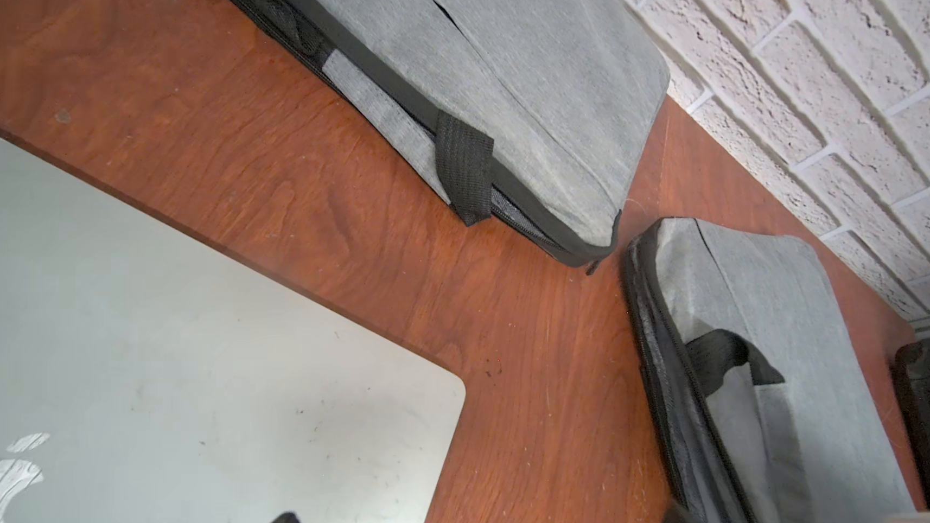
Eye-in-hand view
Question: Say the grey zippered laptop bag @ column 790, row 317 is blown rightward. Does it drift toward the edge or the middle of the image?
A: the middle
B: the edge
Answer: B

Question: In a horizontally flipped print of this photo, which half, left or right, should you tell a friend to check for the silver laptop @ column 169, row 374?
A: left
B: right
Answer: B

